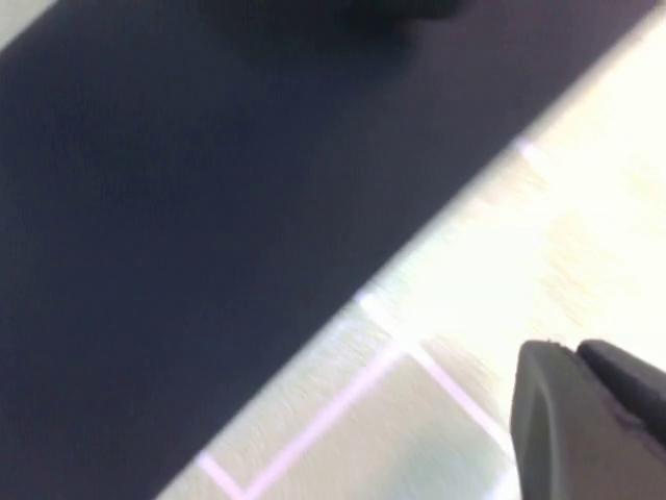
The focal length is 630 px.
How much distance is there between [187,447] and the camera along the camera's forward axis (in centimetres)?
11.7

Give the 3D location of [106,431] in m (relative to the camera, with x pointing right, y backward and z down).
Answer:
(-0.041, -0.117, 0.032)

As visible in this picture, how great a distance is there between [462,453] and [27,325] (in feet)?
0.277

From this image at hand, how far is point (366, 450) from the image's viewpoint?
118mm

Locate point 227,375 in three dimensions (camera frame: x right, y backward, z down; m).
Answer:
(-0.019, -0.118, 0.022)

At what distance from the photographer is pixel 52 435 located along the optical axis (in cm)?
11.7

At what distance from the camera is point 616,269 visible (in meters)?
0.121

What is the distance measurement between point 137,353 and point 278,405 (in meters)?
0.028

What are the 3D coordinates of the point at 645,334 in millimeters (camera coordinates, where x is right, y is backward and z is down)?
(60, -120, 14)

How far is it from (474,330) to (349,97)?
51mm

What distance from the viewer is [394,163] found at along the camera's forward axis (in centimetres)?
12.0

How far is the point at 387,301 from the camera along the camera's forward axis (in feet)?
0.390

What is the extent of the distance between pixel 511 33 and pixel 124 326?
9.3cm

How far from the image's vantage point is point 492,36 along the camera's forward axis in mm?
122

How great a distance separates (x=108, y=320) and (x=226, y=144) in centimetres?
4.0

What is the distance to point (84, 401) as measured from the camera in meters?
0.117

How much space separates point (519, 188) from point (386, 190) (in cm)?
2.5

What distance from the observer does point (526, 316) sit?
120 mm
